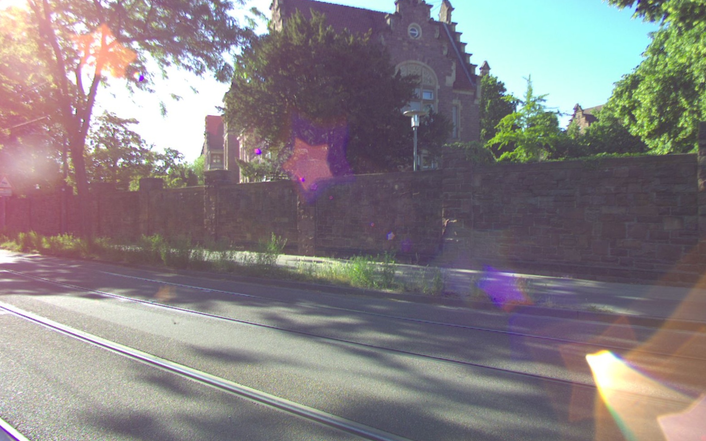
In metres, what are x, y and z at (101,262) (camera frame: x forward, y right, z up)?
(13.58, -7.56, -1.22)

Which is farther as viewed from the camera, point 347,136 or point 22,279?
point 347,136

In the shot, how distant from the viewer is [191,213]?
17038 millimetres

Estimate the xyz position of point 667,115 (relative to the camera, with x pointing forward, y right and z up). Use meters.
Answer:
(14.40, 9.94, 3.23)

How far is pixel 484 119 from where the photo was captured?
6899 centimetres

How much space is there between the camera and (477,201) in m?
10.3

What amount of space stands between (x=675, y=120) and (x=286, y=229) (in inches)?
502

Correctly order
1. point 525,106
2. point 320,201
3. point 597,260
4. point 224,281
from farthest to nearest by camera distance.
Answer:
point 525,106 → point 320,201 → point 224,281 → point 597,260

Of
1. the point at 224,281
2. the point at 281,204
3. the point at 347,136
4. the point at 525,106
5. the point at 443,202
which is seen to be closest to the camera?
the point at 224,281

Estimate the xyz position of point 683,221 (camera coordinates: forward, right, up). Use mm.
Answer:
(7980, 5756, -9)

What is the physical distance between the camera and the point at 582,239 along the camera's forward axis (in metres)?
8.96

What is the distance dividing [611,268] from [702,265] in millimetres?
1350

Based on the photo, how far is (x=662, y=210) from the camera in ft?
26.9

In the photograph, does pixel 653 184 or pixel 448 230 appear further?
pixel 448 230

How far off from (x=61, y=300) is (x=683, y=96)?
17175mm

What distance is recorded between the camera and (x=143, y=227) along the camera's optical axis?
19.3 m

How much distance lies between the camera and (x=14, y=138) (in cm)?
3619

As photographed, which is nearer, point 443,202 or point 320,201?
point 443,202

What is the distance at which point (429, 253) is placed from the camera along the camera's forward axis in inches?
434

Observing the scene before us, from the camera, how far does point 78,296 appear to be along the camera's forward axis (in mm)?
8477

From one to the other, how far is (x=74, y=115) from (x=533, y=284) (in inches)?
580

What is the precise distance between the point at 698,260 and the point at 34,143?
42.7 metres

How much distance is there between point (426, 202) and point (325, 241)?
340 cm
